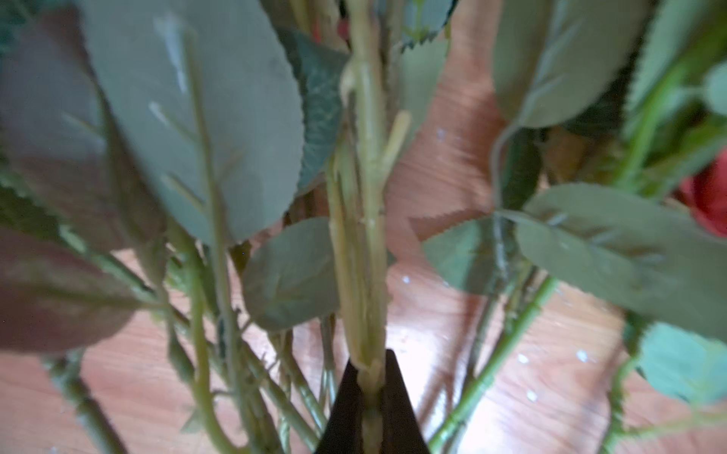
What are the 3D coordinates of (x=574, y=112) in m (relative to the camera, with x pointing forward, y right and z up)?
(0.069, 0.056, 0.027)

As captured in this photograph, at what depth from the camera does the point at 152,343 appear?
117 mm

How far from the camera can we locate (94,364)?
11.8 cm

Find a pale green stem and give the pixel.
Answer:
(365, 255)

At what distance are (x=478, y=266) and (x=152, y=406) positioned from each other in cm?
16.3

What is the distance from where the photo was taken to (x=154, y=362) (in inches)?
4.64

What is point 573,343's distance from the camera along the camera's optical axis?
0.12 m

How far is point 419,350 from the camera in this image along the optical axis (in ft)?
0.38

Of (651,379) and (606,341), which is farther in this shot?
(606,341)

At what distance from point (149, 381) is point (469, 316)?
151 millimetres

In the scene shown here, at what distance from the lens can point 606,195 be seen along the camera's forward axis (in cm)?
6.4

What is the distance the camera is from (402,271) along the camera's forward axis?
113 mm

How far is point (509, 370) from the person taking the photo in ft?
0.39

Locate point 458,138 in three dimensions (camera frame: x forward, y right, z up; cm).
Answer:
(10.7, 3.7, 3.1)

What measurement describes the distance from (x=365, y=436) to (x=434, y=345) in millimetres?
54

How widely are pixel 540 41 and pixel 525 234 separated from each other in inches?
2.03

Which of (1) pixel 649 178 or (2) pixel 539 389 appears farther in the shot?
(2) pixel 539 389

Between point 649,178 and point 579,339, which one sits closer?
point 649,178
